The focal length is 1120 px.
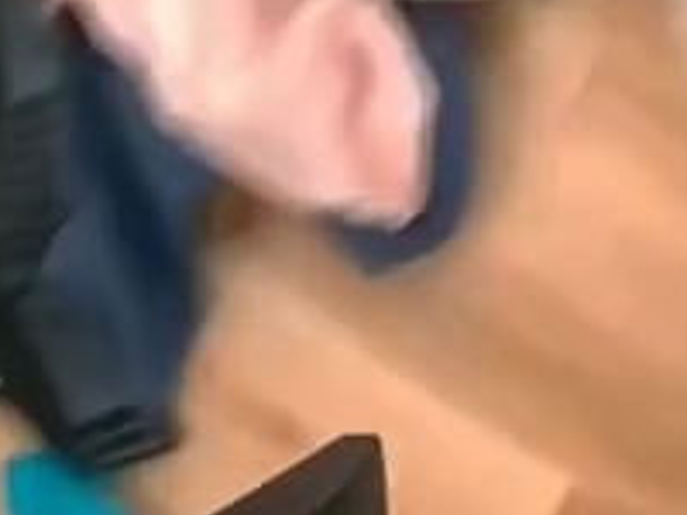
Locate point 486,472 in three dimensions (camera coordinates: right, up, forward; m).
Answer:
(0.047, -0.070, 0.358)

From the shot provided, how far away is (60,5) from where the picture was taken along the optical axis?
1.230 ft

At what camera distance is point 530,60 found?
31.8 cm

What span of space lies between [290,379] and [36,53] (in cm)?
13.1

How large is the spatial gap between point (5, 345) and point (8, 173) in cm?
6.3

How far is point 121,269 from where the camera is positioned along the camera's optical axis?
380 millimetres

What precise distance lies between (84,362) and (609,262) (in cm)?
18.9

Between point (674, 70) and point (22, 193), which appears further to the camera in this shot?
point (22, 193)

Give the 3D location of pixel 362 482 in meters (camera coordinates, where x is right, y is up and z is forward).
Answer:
(0.002, -0.019, 0.096)

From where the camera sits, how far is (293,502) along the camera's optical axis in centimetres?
9.0

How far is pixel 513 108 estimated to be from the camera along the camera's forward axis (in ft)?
1.062

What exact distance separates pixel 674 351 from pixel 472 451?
0.079 metres

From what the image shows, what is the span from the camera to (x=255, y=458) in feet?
1.332

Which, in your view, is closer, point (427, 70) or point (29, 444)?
point (427, 70)

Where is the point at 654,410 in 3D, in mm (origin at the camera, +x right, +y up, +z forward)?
(93, -46, 322)

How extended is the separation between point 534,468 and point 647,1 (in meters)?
0.149

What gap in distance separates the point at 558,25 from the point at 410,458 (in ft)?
0.495

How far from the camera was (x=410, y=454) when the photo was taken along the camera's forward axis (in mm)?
371

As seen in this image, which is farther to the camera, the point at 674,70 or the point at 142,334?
the point at 142,334

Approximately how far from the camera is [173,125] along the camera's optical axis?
0.358m

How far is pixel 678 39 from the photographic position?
11.53 inches
